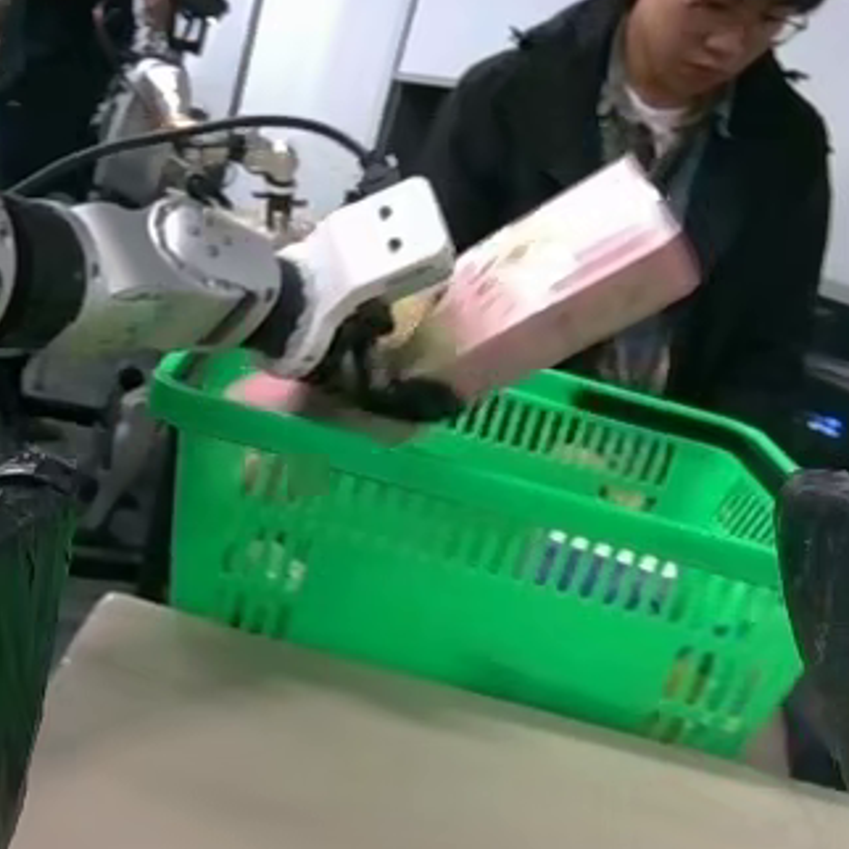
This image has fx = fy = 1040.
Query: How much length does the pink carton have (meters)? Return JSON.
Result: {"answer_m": 0.150}
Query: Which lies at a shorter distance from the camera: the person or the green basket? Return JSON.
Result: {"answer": "green basket"}
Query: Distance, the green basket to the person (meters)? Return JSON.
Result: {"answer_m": 0.582}
